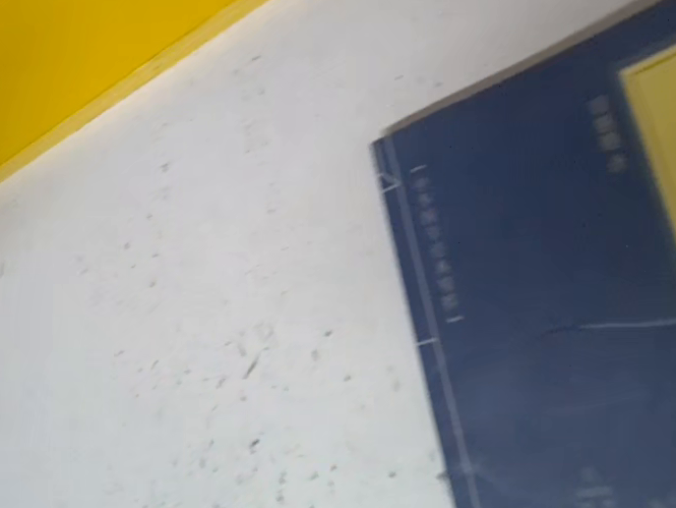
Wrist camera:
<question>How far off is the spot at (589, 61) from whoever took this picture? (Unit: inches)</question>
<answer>7 inches</answer>
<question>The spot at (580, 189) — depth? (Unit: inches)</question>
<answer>8 inches</answer>
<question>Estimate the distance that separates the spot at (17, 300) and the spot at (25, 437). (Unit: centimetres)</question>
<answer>7 centimetres</answer>
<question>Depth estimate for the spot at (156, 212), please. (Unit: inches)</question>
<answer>12 inches</answer>
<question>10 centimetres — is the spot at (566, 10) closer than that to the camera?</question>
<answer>no</answer>
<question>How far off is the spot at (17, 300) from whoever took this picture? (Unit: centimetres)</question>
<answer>38 centimetres</answer>
